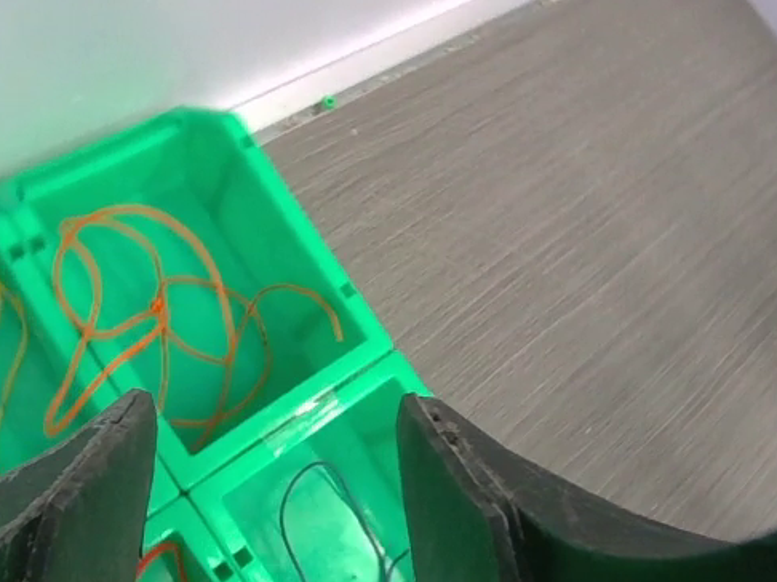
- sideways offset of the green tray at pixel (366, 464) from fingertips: right 4.2 cm
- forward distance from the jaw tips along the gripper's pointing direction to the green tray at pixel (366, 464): 10.7 cm
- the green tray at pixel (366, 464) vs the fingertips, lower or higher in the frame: lower
